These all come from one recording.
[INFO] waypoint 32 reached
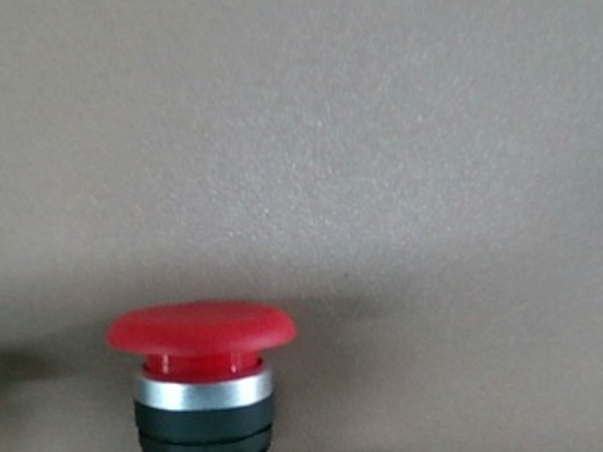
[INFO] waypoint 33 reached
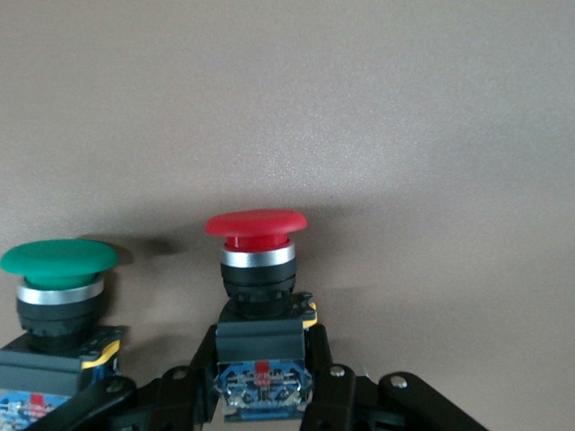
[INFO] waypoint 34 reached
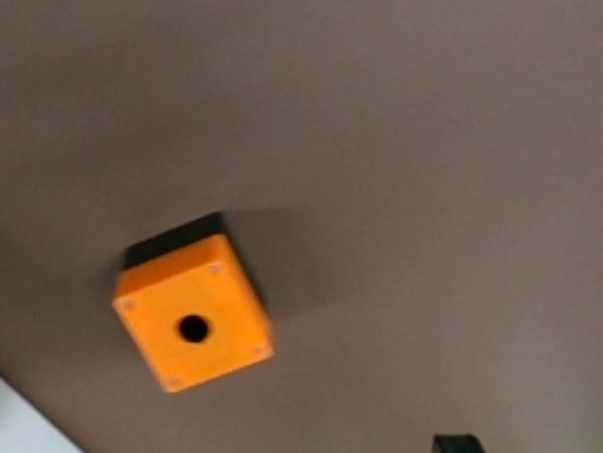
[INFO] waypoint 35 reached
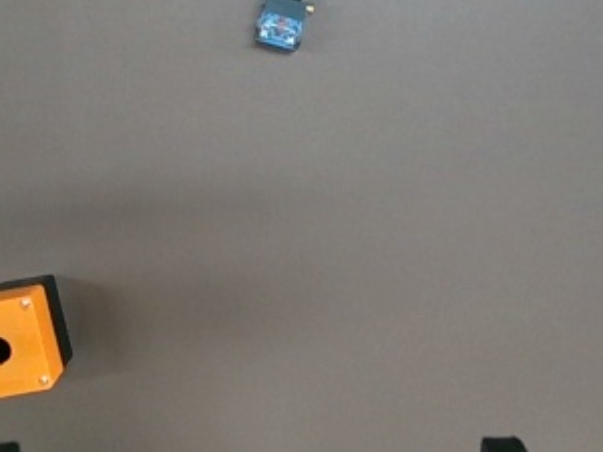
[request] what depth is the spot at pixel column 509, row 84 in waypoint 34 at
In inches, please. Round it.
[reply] Close to 22 inches.
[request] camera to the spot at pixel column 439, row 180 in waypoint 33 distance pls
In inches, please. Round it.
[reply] Roughly 6 inches from the viewpoint.
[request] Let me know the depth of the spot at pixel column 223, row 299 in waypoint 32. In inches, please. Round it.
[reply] 7 inches or so.
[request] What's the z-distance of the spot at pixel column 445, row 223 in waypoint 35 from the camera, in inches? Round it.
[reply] It's roughly 26 inches from the lens.
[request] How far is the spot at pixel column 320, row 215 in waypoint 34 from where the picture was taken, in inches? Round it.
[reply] Its depth is about 23 inches.
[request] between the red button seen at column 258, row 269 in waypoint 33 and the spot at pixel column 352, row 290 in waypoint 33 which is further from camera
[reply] It's the spot at pixel column 352, row 290 in waypoint 33.
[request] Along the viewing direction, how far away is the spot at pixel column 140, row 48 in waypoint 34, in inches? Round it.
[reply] The spot at pixel column 140, row 48 in waypoint 34 sits about 20 inches away.
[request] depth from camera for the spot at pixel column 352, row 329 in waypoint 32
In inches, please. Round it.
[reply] Roughly 7 inches from the viewpoint.
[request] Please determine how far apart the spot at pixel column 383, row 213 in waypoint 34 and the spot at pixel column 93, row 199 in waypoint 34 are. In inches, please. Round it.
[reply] About 8 inches.
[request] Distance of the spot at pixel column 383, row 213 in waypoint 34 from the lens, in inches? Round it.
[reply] Roughly 23 inches from the viewpoint.
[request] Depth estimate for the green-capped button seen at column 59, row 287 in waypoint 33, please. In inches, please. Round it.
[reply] That's 5 inches.
